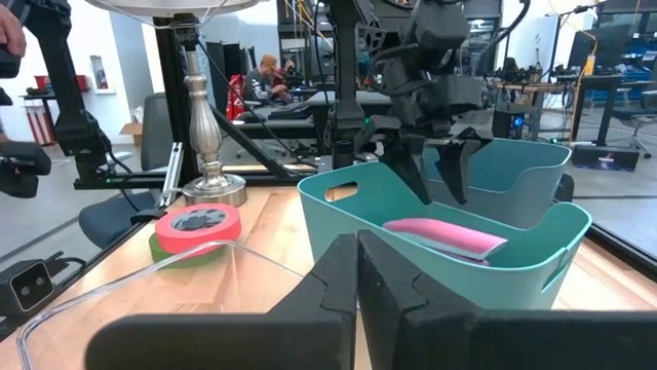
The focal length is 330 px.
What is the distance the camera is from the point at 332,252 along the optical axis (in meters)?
0.086

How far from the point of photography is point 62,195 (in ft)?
10.814

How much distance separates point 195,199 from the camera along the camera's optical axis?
632 millimetres

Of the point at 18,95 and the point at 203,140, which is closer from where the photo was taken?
the point at 203,140

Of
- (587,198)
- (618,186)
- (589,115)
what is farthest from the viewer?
(589,115)

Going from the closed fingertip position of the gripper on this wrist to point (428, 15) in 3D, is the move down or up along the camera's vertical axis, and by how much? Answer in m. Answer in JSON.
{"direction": "up", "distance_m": 0.206}

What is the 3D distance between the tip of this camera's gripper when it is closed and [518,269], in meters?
0.161

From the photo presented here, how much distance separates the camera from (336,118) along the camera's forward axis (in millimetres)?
701

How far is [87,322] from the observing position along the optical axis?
35.7 centimetres

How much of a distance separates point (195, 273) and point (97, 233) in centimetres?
143.8

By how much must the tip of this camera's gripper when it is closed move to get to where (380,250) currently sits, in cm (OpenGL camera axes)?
(0.4, 0.2, 2.2)

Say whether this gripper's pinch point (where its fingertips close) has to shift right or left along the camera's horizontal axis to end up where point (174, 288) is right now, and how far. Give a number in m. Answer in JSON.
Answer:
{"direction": "left", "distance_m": 0.199}

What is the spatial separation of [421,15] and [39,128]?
6.110 meters

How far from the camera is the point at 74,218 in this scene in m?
2.766

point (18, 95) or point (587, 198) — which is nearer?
point (587, 198)

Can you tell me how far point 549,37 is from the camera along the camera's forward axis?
464.8 centimetres

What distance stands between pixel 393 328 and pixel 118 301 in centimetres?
42.7

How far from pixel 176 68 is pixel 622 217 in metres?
3.120

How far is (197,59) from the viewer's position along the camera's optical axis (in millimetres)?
586

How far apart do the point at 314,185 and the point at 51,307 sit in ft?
1.098

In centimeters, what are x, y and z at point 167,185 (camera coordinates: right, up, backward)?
(-33.0, 0.4, -69.5)

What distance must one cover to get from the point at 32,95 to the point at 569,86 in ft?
22.569

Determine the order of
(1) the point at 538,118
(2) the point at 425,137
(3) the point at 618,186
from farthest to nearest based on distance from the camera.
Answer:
(1) the point at 538,118, (3) the point at 618,186, (2) the point at 425,137

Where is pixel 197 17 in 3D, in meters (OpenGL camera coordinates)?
(-0.217, 0.287, -0.561)

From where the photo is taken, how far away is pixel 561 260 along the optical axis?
23.8 cm

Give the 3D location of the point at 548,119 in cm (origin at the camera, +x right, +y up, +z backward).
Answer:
(318.1, 96.1, -469.2)

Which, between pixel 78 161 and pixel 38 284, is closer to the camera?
pixel 38 284
